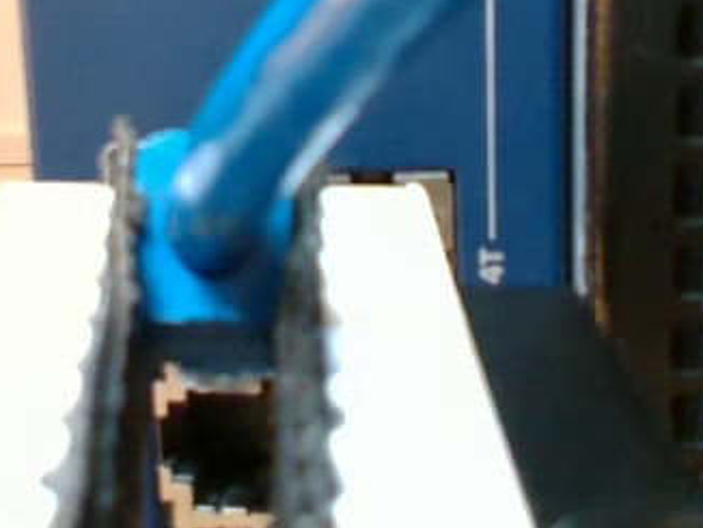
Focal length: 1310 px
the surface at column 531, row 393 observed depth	0.083 meters
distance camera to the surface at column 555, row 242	0.112 meters
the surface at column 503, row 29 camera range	0.109 meters
